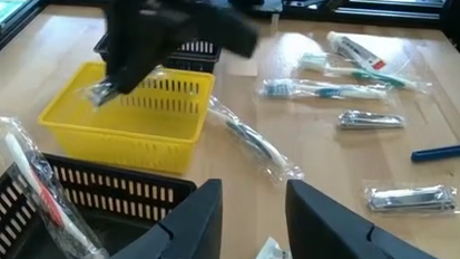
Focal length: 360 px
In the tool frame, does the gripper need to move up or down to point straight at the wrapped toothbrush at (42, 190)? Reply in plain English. In the gripper frame, the vertical direction toward the wrapped toothbrush at (42, 190) is down.
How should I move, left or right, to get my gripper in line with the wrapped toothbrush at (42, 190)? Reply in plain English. To line up with the wrapped toothbrush at (42, 190), the gripper must shift left.
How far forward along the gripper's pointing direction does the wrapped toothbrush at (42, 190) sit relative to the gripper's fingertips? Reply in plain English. The forward distance from the fingertips along the tool axis to the wrapped toothbrush at (42, 190) is 149 mm.
